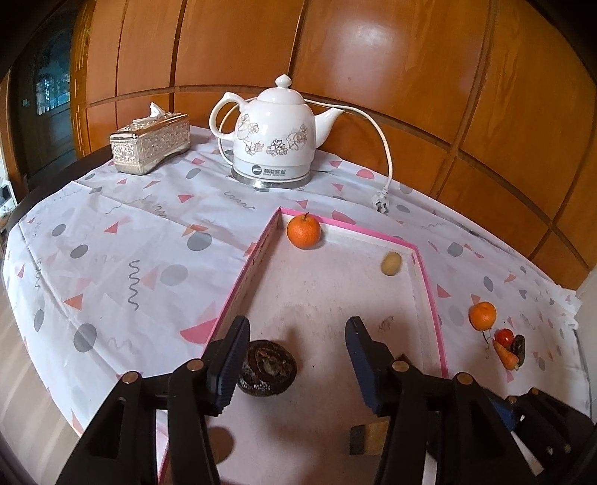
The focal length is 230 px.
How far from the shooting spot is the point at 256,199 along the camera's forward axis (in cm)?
33.5

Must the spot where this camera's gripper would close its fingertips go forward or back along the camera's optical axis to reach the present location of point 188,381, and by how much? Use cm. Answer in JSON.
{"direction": "back", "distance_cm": 6.5}

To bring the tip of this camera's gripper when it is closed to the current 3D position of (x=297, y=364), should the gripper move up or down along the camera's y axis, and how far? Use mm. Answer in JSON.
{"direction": "down", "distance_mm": 47}

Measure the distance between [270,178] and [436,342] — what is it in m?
0.334

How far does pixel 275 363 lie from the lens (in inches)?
5.63

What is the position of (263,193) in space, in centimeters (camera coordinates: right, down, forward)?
(-5.3, -10.9, 35.8)

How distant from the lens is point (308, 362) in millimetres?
170

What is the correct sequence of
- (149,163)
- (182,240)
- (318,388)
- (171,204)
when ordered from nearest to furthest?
(318,388), (182,240), (171,204), (149,163)

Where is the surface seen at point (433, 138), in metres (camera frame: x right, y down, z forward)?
(0.289, -0.256, 0.368)

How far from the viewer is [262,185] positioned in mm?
374

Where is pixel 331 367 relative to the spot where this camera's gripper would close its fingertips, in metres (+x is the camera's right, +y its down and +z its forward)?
(0.029, 0.052, 0.038)

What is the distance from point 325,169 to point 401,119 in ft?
0.660

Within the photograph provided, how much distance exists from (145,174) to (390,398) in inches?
20.06

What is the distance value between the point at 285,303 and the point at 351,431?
126 millimetres

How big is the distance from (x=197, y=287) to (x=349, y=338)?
0.157m

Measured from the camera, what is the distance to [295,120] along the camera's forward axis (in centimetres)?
30.9

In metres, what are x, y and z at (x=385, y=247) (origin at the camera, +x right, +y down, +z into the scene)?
(0.114, -0.017, 0.278)

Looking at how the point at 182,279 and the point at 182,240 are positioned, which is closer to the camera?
the point at 182,279

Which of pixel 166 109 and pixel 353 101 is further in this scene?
pixel 166 109

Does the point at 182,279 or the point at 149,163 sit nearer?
the point at 182,279

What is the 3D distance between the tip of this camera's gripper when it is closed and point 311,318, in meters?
0.074

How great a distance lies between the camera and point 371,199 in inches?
14.80

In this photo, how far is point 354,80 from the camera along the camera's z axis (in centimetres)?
34.8

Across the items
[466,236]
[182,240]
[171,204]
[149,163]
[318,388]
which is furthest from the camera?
[466,236]

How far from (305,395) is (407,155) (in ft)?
1.562

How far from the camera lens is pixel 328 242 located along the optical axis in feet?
0.934

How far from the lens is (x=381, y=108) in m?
0.368
